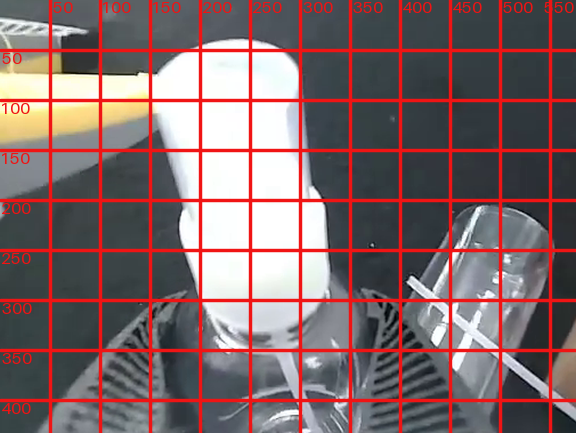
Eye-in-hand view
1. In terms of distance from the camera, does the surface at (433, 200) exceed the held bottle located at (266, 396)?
Yes
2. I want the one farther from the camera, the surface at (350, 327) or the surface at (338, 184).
The surface at (338, 184)
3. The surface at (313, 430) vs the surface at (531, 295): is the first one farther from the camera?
No
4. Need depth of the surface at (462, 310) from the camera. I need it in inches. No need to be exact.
8 inches
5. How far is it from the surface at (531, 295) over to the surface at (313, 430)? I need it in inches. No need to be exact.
5 inches
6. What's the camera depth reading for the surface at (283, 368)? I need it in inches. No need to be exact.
4 inches
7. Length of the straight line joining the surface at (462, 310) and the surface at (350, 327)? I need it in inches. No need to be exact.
4 inches
